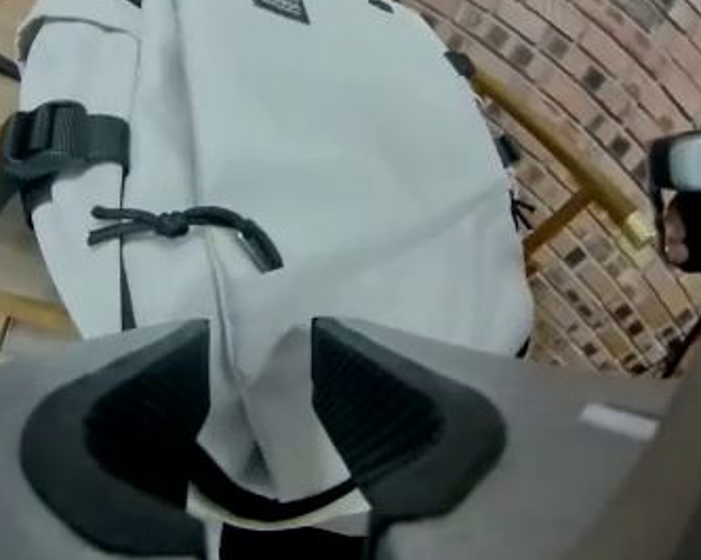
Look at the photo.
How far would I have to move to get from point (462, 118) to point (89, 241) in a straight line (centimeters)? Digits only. 26.2
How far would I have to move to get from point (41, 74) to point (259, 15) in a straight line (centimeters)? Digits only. 12.1
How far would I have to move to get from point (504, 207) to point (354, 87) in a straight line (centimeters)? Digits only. 15.2
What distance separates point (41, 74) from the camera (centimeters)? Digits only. 7.8
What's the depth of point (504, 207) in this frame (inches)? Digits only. 9.6
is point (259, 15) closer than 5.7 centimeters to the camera No
